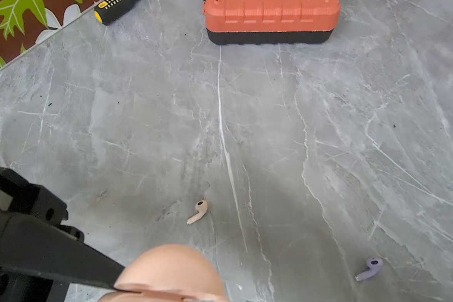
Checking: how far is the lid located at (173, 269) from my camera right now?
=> ~10.2 centimeters
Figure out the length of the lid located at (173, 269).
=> ~3.7 centimeters
